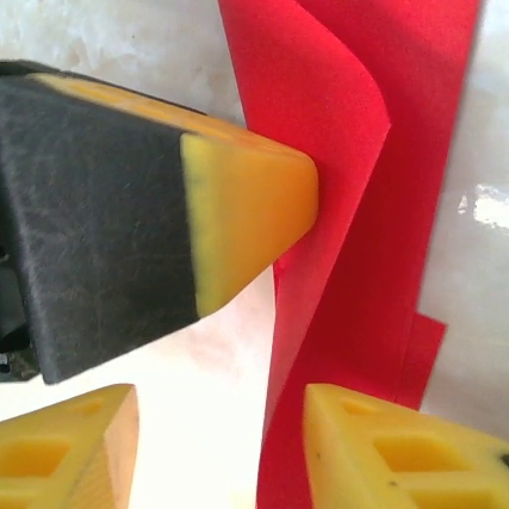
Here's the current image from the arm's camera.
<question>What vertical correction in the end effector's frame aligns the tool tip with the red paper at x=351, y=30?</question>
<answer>Move 66 mm up.</answer>
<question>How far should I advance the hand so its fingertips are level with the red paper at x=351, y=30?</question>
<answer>That'd be 62 mm.</answer>
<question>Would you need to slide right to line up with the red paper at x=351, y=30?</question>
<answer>yes</answer>
